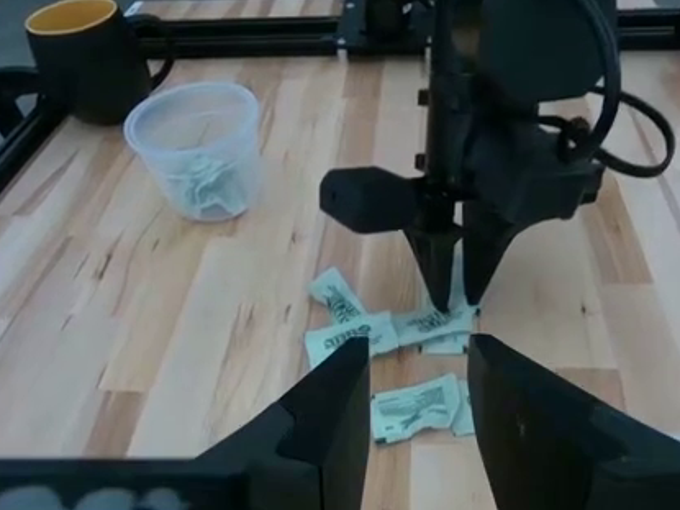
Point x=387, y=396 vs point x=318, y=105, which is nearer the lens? point x=387, y=396
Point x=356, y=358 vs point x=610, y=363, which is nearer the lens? point x=356, y=358
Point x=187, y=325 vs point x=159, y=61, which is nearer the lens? point x=187, y=325
